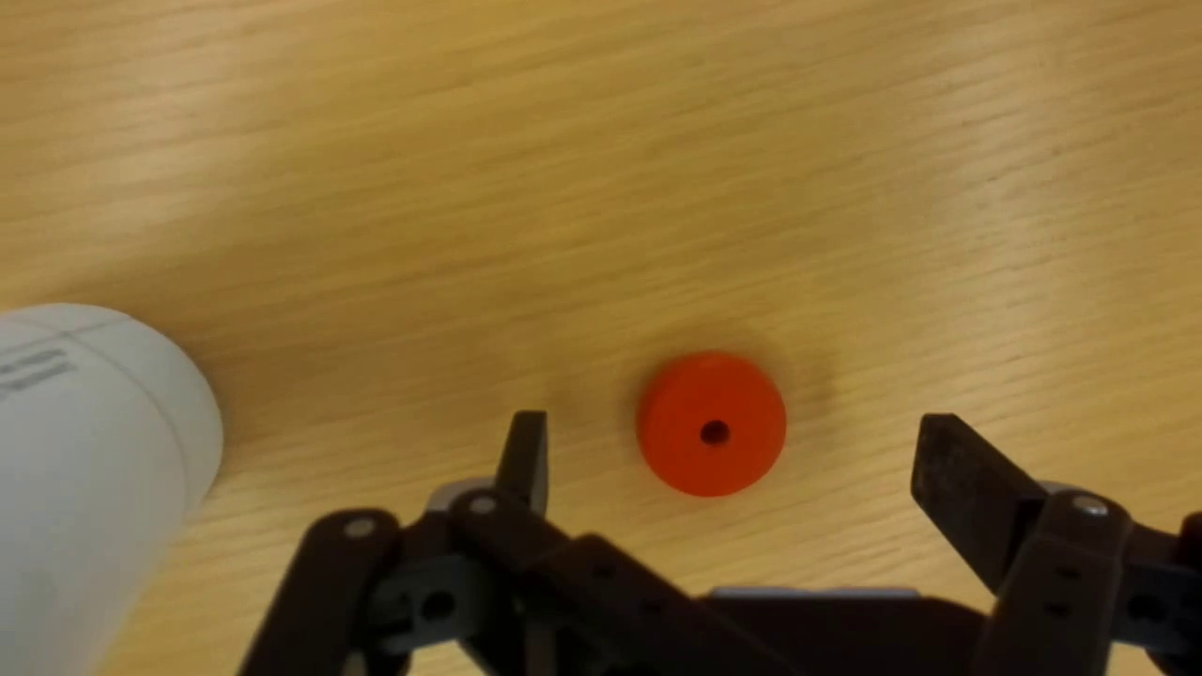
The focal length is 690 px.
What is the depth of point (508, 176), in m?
0.15
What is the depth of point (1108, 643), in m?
0.08
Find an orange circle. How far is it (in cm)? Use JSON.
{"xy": [711, 407], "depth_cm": 16.6}
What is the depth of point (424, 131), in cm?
15.0
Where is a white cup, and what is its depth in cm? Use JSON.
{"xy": [110, 419], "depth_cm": 12.8}
